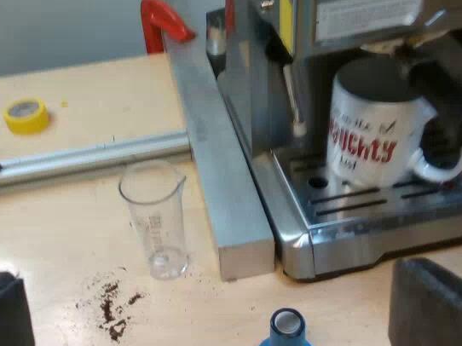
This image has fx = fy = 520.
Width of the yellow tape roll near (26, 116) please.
5.4 cm
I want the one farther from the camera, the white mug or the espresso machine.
The white mug
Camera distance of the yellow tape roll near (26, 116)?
69.7 cm
